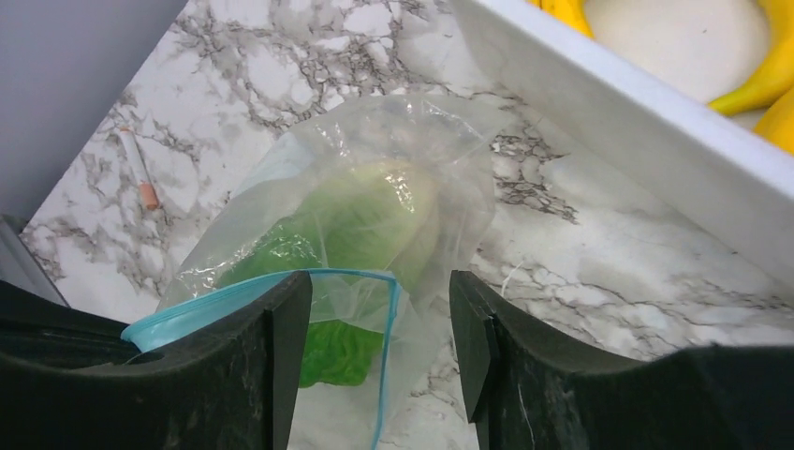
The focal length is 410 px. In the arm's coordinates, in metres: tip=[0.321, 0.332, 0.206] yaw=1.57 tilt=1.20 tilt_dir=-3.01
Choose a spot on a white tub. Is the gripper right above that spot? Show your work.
White tub: at (676, 168)
Spot straight below the gripper: (466, 317)
Offset right in the picture ≈ 0.138 m
Offset up in the picture ≈ 0.071 m
Picture right, in the arm's axes = (cos(yaw), sin(yaw)) = (cos(1.57), sin(1.57)) = (0.001, 1.000)
Picture up, in the arm's axes = (-sin(yaw), cos(yaw)) = (-1.000, 0.001)
Move = offset right × picture right + offset up × picture up = 0.138 × (0.001, 1.000) + 0.071 × (-1.000, 0.001) = (-0.071, 0.138) m
Target = tip + move = (0.321, 0.332) + (-0.071, 0.138) = (0.250, 0.470) m
Distance to move = √((-0.071)² + 0.138²) = 0.155 m
Lined up (within 0.02 m)? 0.155 ≥ 0.02, so no
